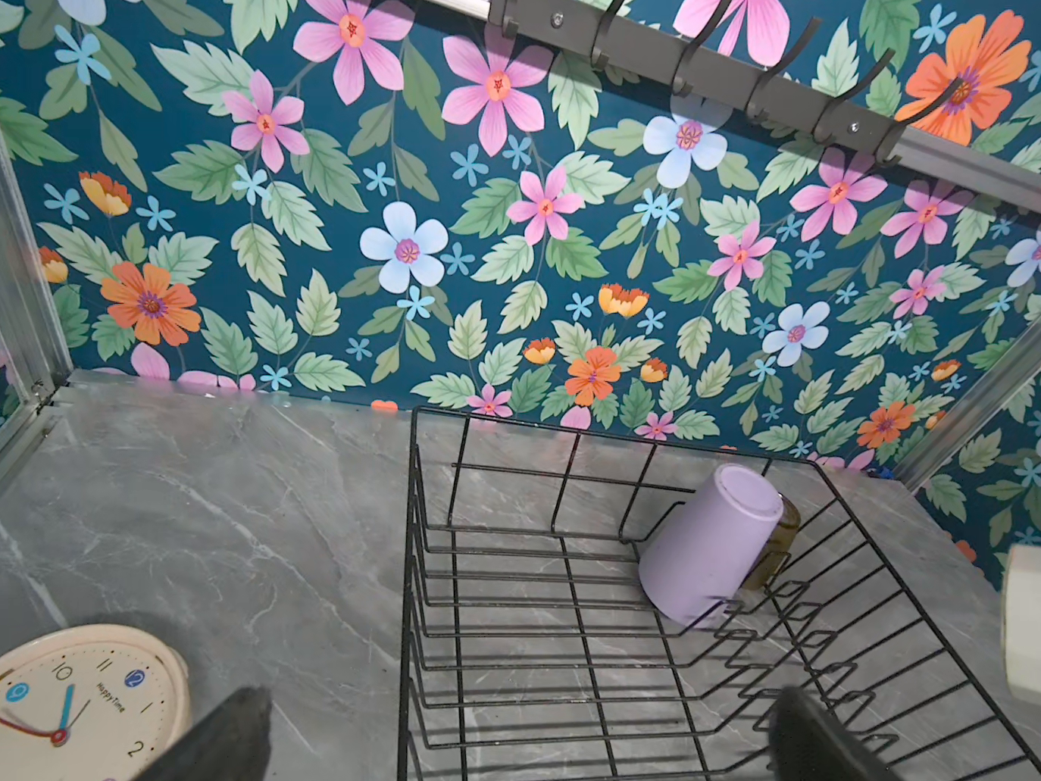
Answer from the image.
From the camera's view, is the claim 'the round cream clock is not right of the lilac tumbler' mistaken?
1: no
2: yes
Answer: 1
Suppose a caption reads 'the round cream clock appears on the right side of the lilac tumbler'. Is the caption in error?
1: no
2: yes
Answer: 2
